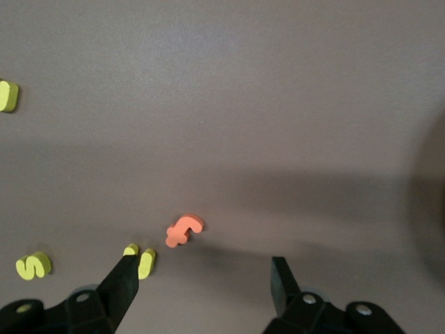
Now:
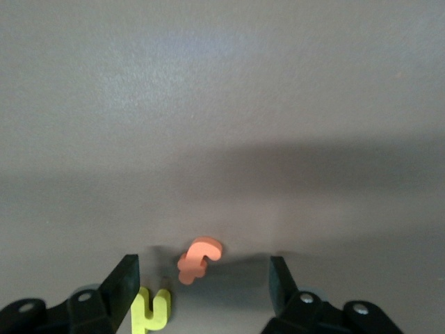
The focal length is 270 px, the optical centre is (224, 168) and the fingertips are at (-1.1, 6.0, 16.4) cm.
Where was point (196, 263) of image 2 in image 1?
[181, 232]
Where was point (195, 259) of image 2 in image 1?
[181, 229]
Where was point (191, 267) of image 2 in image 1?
[176, 235]
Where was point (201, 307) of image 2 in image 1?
[178, 267]
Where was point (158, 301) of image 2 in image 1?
[145, 256]
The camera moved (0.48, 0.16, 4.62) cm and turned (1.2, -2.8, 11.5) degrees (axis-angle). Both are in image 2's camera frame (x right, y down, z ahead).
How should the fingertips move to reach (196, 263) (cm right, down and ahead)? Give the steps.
Match in image 1: (181, 232)
Lens distortion: small
Corrected for the turn = (181, 232) rotated by (-1.2, 2.8, -11.5) degrees = (208, 244)
Shift in y = 244 - 263 = -19 px
Pixels from centre = 244 - 168 = 76 px
Depth = (focal length · move down - pixels from centre · move ahead) / shift = (270 · 0.16 - 76 · 4.62) / (-19) = (43.2 - 351.12) / (-19) = -307.92 / (-19) = 16.2 cm
Right of the camera = (x - centre x) · depth / focal length = (196 - 224) · 16.2 / 270 = -1.7 cm
Down from the camera = (y - centre y) · depth / focal length = (263 - 168) · 16.2 / 270 = 5.7 cm
Offset = (right, down, depth) - fingertips = (-1.7, 5.7, 16.2) - (-1.1, 6.0, 16.4) = (-0.6, -0.3, -0.2) cm
Is that point where the fingertips would close? yes
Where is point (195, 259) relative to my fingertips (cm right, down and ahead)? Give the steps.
Match in image 1: (181, 229)
Lens distortion: small
Corrected for the turn = (181, 229) rotated by (-1.2, 2.8, -11.5) degrees = (208, 241)
Shift in y = 241 - 259 = -18 px
Pixels from centre = 241 - 168 = 73 px
Depth = (focal length · move down - pixels from centre · move ahead) / shift = (270 · 0.16 - 73 · 4.62) / (-18) = (43.2 - 337.26) / (-18) = -294.06 / (-18) = 16.3 cm
Right of the camera = (x - centre x) · depth / focal length = (195 - 224) · 16.3 / 270 = -1.8 cm
Down from the camera = (y - centre y) · depth / focal length = (259 - 168) · 16.3 / 270 = 5.5 cm
Offset = (right, down, depth) - fingertips = (-1.8, 5.5, 16.3) - (-1.1, 6.0, 16.4) = (-0.7, -0.5, -0.1) cm
Is that point where the fingertips would close? yes
